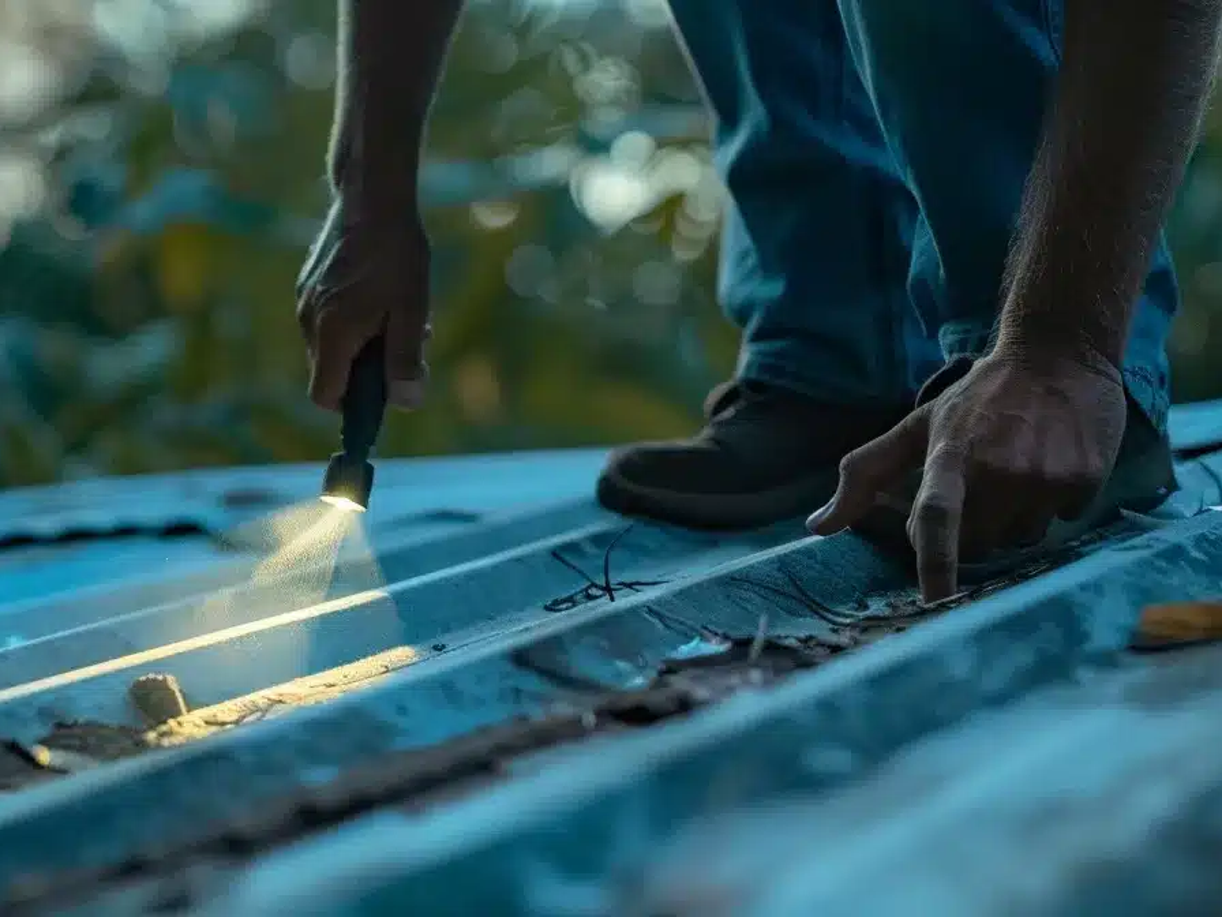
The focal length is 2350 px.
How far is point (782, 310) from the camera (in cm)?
172.8
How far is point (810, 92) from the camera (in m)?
1.704
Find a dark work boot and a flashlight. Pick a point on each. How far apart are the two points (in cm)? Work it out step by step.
Dark work boot: pixel (745, 460), depth: about 168.5 cm
Flashlight: pixel (356, 431), depth: about 166.1 cm
Offset in the image plane: about 27.9 cm
Depth offset = 168.5 - 166.1 = 2.4 cm
Total distance = sqrt(offset in the image plane^2 + depth offset^2) = sqrt(27.9^2 + 2.4^2) = 28.0 cm
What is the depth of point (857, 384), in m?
1.689
